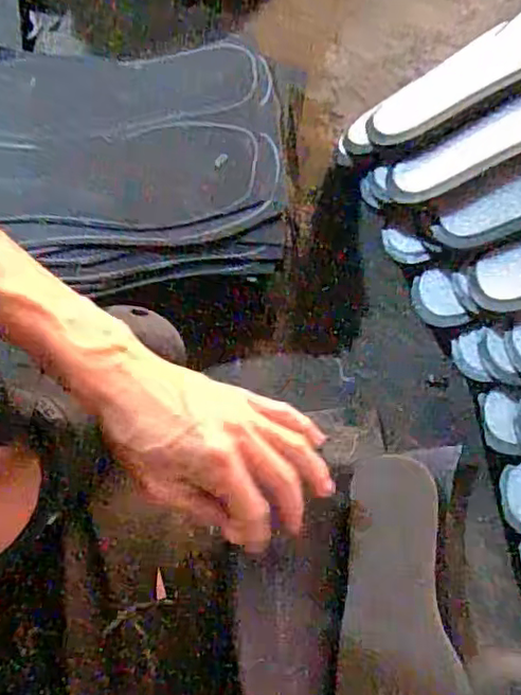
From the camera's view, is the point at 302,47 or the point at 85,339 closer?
the point at 85,339

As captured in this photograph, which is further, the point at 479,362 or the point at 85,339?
the point at 479,362

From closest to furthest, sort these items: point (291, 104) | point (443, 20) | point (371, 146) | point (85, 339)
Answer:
point (85, 339)
point (371, 146)
point (291, 104)
point (443, 20)

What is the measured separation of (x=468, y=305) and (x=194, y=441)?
0.257 m

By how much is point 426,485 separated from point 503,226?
0.206 metres

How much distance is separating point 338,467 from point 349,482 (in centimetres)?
1.5

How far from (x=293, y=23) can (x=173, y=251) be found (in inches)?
13.04

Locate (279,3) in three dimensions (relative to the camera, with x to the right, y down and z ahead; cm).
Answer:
(2.0, -35.7, 69.1)

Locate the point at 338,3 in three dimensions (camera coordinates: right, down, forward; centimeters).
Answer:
(8.3, -36.2, 69.8)

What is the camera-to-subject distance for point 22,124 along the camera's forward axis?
0.573 meters

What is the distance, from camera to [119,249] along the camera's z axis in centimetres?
52.1

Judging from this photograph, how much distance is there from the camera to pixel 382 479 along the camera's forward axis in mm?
470

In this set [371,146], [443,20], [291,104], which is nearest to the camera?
[371,146]

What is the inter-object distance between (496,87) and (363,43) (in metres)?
0.236

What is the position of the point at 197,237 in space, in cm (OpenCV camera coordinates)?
(-5.1, -8.8, 52.7)

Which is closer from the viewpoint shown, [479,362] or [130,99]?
[479,362]

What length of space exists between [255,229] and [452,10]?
1.228 feet

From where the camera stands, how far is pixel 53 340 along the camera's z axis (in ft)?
1.306

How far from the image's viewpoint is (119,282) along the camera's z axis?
525 millimetres

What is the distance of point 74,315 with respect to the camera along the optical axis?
41.0 centimetres

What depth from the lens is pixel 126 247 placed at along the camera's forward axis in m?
0.521

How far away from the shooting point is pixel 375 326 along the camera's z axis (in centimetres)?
56.5

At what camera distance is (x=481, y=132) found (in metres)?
0.497
